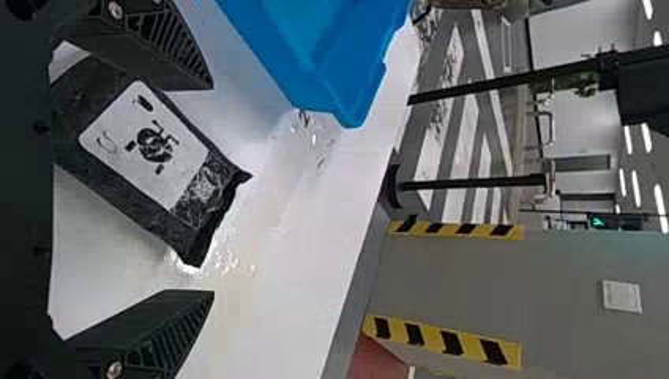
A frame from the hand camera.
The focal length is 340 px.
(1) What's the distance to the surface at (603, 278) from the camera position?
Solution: about 152 cm
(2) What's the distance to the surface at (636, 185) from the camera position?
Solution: about 753 cm
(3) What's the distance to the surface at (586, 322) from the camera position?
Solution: about 146 cm
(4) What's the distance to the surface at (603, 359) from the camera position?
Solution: about 136 cm
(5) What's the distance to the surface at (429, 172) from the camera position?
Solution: about 285 cm
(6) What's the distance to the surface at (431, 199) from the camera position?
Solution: about 299 cm
